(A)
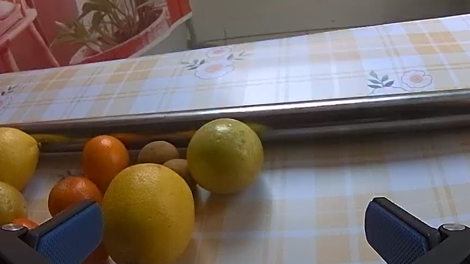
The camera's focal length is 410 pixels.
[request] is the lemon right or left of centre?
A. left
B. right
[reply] A.
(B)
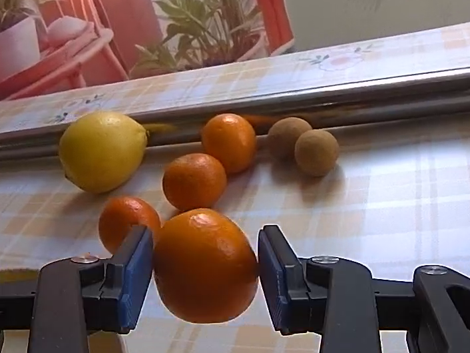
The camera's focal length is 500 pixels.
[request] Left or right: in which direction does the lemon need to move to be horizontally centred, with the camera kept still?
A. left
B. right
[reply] B.
